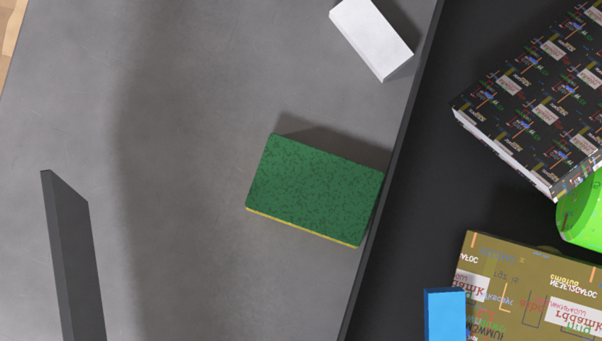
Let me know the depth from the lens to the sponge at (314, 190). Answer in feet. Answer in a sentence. From where the picture was taken, the sponge at (314, 190) is about 7.1 ft away.
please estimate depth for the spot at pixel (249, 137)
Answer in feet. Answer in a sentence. The spot at pixel (249, 137) appears at a camera distance of 7.3 ft.
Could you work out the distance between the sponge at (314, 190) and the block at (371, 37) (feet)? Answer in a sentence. From the sponge at (314, 190) to the block at (371, 37) it is 0.5 ft.
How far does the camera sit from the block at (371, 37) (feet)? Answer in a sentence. From where the picture was taken, the block at (371, 37) is about 7.2 ft away.
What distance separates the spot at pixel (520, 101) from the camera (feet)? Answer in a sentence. The picture puts the spot at pixel (520, 101) at a depth of 6.9 ft.
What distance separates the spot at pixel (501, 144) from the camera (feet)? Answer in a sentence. The spot at pixel (501, 144) has a depth from the camera of 6.8 ft.
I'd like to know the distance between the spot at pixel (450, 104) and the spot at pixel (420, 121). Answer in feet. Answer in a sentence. The distance separating the spot at pixel (450, 104) and the spot at pixel (420, 121) is roughly 0.3 ft.
